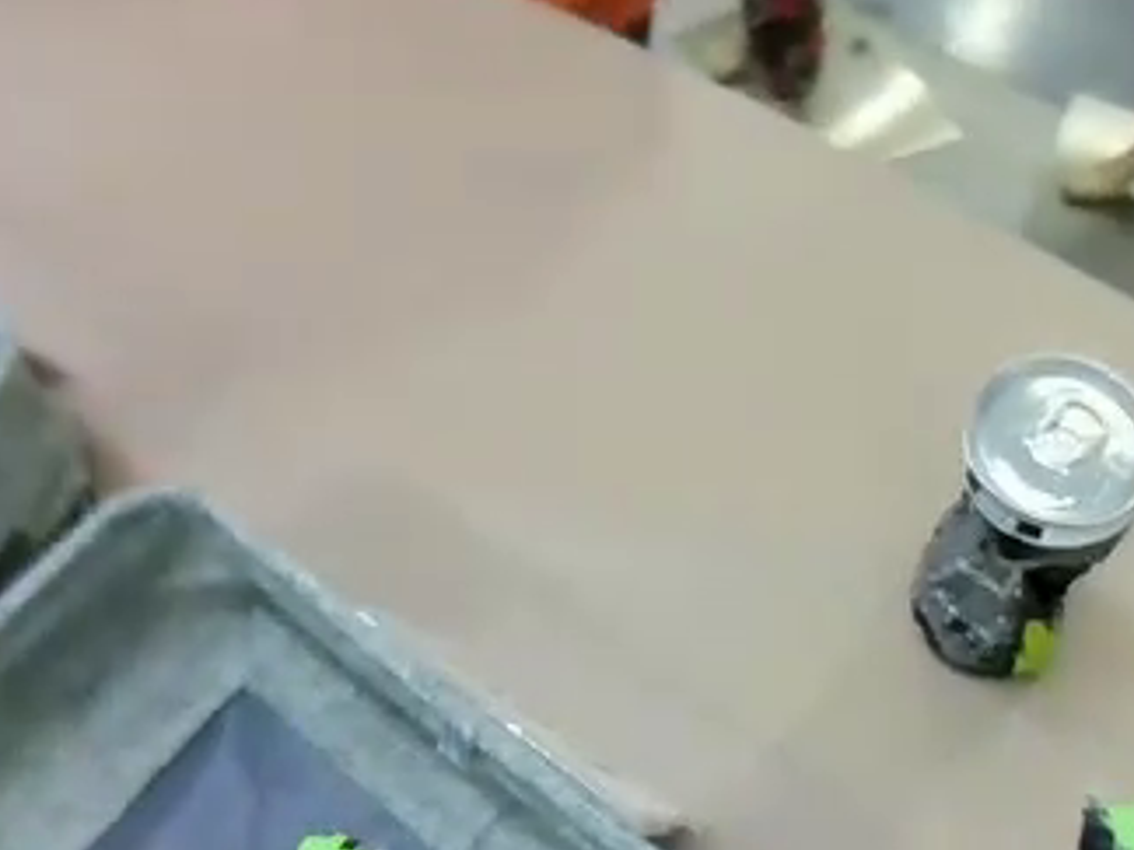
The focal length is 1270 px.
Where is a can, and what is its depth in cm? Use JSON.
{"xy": [1058, 442], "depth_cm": 33.0}
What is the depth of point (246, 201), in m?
0.551
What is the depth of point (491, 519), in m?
0.469
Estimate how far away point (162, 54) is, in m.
0.609
